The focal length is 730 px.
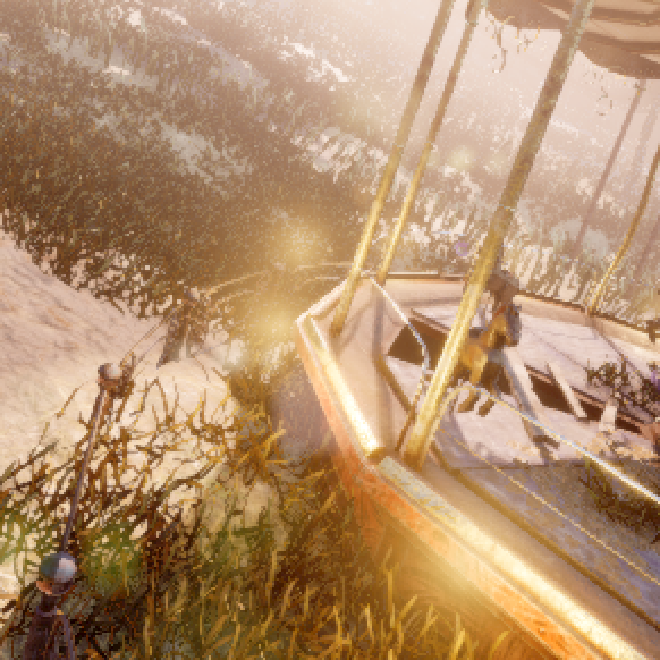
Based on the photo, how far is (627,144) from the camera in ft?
214

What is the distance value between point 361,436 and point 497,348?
4.00ft

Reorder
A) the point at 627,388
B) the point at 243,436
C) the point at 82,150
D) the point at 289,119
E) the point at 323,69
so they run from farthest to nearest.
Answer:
the point at 323,69, the point at 289,119, the point at 82,150, the point at 627,388, the point at 243,436

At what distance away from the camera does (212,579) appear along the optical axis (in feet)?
14.3

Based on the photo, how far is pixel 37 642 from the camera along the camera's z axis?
360 cm

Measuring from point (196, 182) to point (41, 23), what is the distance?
10.3 meters

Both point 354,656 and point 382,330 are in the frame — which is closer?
point 354,656

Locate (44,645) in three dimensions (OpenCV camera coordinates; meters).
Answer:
(-1.31, 1.43, 3.63)

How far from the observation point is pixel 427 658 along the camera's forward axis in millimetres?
4541

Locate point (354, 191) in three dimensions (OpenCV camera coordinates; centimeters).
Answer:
(61, -336, 1693)

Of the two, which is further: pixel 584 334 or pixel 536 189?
pixel 536 189

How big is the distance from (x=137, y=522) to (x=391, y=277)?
4.68 metres

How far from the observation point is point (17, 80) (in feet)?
43.1

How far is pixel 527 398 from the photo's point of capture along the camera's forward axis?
6362 millimetres

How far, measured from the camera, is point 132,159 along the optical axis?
1197cm

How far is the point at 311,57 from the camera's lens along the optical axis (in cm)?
3392

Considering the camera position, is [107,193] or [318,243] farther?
[318,243]

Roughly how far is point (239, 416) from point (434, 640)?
9.63ft

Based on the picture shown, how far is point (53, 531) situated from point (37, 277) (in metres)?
3.40

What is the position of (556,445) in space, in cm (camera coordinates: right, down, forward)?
(177, 86, 569)

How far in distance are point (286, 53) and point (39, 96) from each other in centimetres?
2427

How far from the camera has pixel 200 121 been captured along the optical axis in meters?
15.9

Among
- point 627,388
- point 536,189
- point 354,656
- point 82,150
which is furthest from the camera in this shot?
point 536,189
